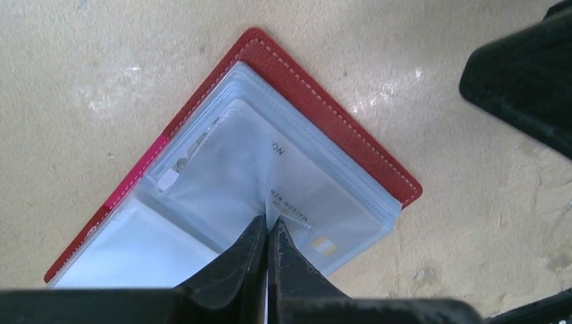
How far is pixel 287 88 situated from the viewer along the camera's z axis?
135 millimetres

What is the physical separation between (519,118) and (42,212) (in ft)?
0.611

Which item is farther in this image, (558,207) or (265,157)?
(558,207)

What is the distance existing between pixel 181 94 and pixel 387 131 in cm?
8.7

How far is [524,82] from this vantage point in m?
0.069

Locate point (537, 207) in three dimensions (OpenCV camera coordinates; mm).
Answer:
(126, 23, 167)

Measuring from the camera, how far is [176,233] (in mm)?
156

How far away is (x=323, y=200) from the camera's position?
0.146 meters

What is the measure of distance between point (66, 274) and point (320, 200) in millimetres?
132

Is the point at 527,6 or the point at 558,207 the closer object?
the point at 527,6

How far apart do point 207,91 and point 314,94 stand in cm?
4.2

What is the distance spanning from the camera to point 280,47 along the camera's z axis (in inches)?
5.16

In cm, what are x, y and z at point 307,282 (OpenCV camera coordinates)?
(0.5, 2.9, 8.0)

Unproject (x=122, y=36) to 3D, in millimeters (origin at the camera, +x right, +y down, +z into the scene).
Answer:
(-61, -47, 127)

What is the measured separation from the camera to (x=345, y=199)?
14.6 cm

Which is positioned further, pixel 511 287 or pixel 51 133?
pixel 511 287

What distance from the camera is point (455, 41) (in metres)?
0.133

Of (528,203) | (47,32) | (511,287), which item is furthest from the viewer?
(511,287)

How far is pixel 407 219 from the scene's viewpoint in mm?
167

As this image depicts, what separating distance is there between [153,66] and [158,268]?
9.4 centimetres

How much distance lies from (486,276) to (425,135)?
9.8cm

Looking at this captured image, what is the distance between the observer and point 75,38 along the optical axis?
12.7cm

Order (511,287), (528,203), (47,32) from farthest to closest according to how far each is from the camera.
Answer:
1. (511,287)
2. (528,203)
3. (47,32)
